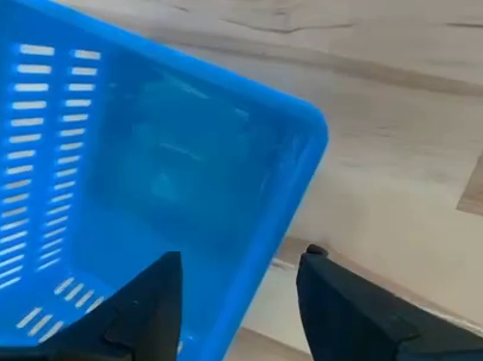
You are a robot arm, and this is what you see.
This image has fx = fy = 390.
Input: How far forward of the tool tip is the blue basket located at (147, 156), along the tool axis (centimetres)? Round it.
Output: ~8 centimetres
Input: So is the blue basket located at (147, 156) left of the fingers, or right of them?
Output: left
